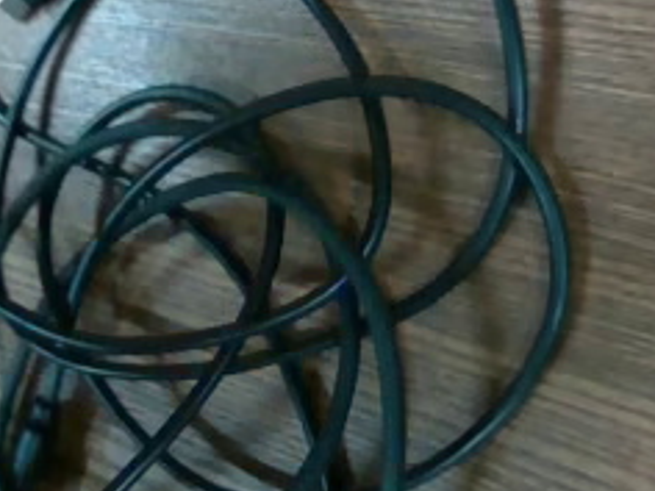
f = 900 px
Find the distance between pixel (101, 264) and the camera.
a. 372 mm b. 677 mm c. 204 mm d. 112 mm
c. 204 mm
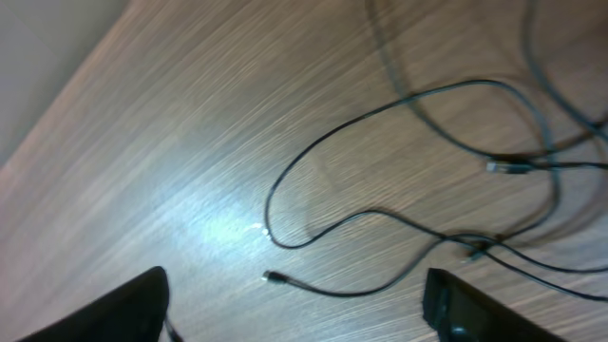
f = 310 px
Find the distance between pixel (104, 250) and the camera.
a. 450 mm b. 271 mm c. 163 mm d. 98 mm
a. 450 mm
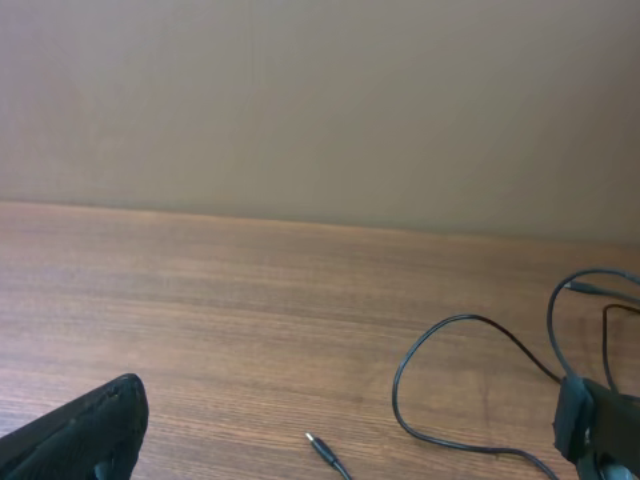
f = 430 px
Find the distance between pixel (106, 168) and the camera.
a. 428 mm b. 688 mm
b. 688 mm
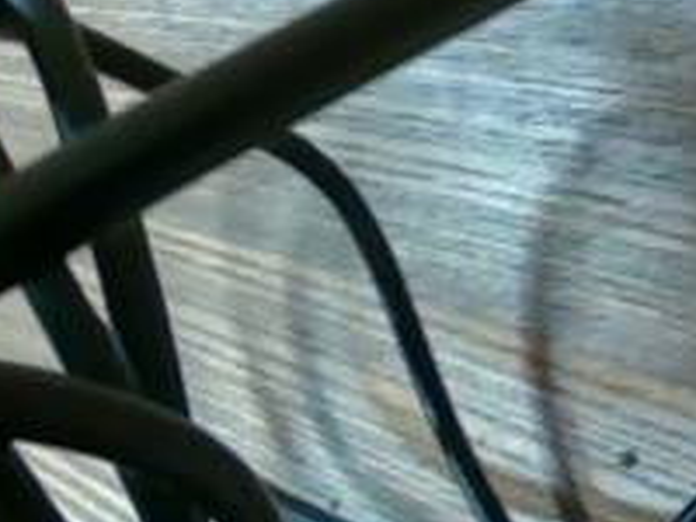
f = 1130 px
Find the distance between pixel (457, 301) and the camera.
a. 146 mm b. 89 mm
a. 146 mm
